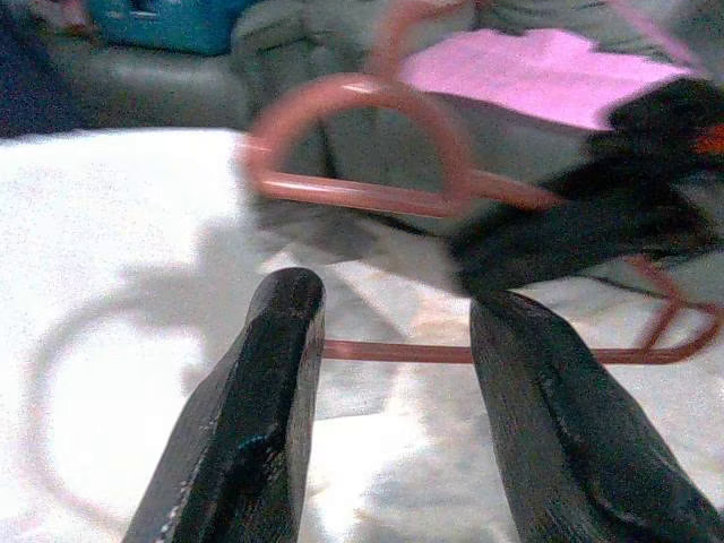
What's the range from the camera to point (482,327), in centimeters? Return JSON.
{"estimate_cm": 9.6}
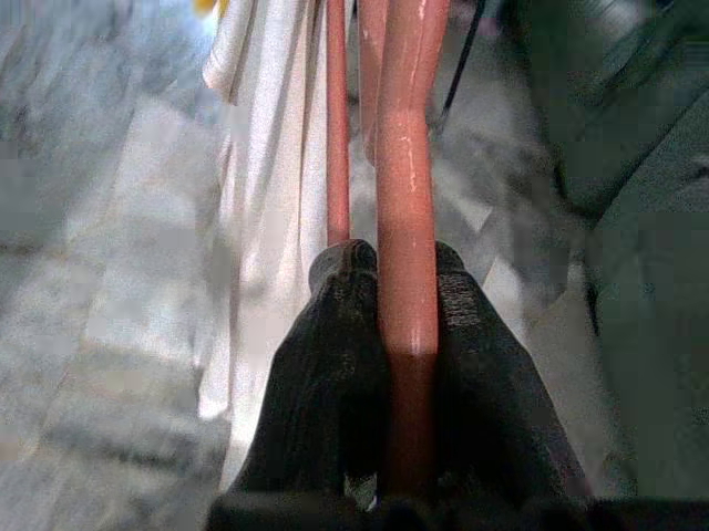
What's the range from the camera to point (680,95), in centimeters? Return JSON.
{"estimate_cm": 86.5}
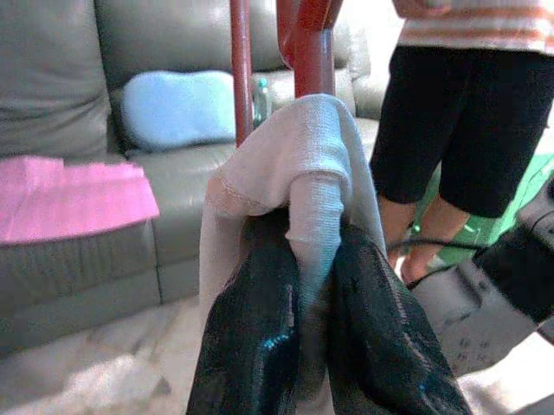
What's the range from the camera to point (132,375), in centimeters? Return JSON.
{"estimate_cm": 94.9}
